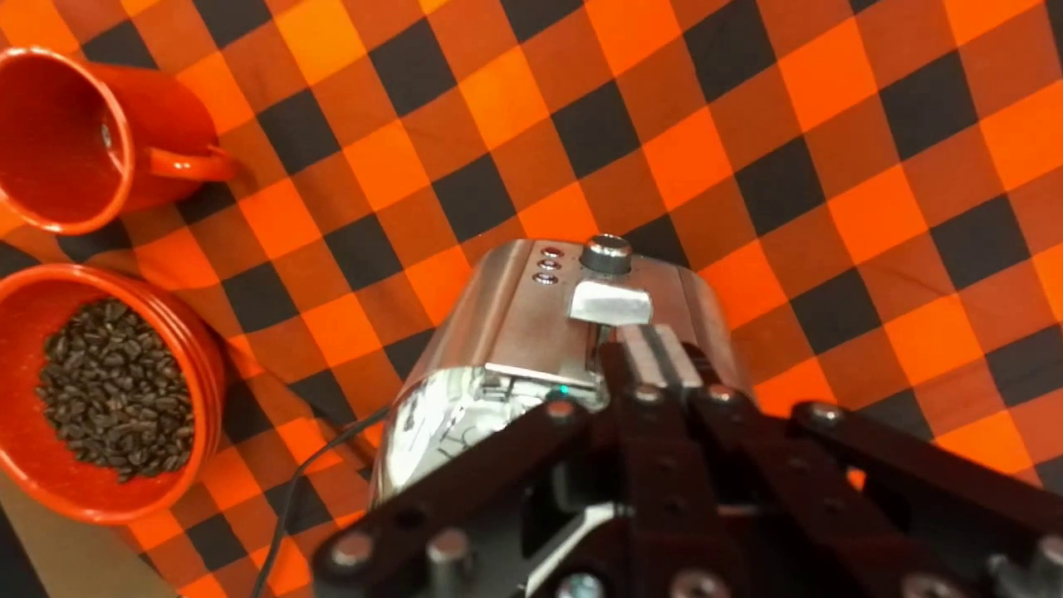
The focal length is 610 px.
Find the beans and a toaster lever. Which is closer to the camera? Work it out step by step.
Beans: at (120, 390), depth ≈ 39.1 cm
Toaster lever: at (610, 302), depth ≈ 22.8 cm
Compare the depths: 22.8 < 39.1
Closer to the camera: toaster lever
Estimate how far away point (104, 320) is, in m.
0.40
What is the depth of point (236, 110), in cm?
37.1
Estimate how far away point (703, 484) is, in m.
0.09
